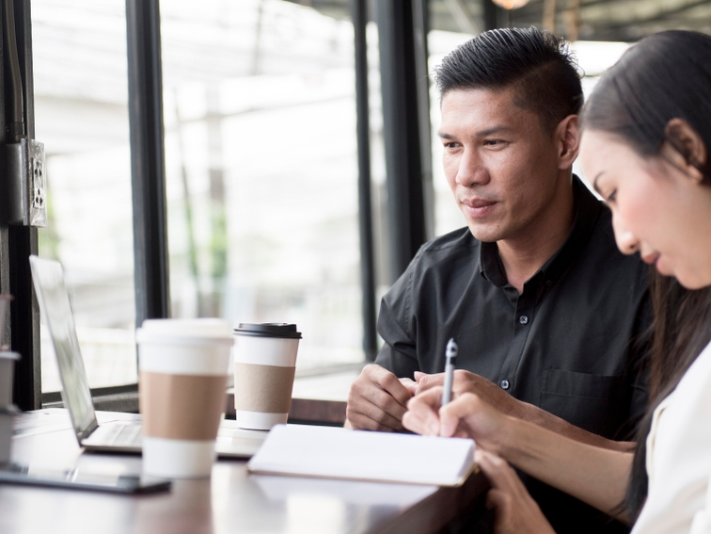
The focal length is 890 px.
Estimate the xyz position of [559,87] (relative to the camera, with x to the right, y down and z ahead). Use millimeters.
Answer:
(422, -373, 1845)

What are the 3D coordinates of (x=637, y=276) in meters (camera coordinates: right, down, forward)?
(0.54, 0.02, 1.72)

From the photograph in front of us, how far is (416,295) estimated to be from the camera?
1907mm

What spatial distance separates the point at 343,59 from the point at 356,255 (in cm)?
81

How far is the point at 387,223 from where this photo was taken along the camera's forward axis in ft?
12.8

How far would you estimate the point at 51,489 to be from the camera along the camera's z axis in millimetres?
900

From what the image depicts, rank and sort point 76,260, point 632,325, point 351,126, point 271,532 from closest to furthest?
point 271,532
point 632,325
point 76,260
point 351,126

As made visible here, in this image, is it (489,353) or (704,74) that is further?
(489,353)

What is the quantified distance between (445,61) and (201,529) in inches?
52.2

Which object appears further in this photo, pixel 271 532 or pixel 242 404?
pixel 242 404

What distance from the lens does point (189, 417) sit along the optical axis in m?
0.94

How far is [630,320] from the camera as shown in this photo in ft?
5.50

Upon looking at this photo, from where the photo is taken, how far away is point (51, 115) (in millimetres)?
2024

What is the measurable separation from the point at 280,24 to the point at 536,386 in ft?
6.68

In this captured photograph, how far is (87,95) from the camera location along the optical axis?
216 centimetres

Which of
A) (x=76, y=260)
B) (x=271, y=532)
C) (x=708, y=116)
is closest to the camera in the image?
(x=271, y=532)

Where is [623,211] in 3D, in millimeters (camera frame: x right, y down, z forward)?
(319, -66, 1058)

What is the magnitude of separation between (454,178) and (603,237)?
32 cm

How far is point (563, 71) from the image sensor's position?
1.87 m

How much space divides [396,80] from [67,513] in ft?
10.5

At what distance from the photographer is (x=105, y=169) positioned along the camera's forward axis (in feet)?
7.35

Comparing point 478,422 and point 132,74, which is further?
point 132,74

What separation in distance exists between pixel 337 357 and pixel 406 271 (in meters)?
1.69
